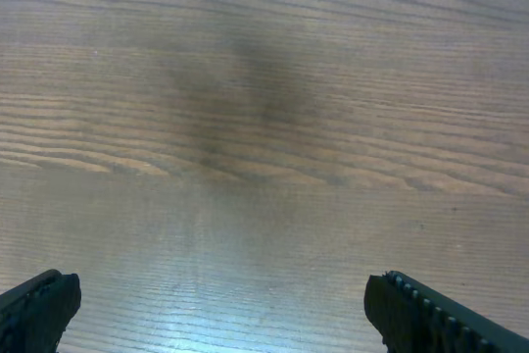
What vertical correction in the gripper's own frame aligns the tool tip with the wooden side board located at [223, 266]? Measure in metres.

Down 0.141 metres.

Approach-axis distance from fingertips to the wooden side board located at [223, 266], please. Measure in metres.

About 0.168 metres.

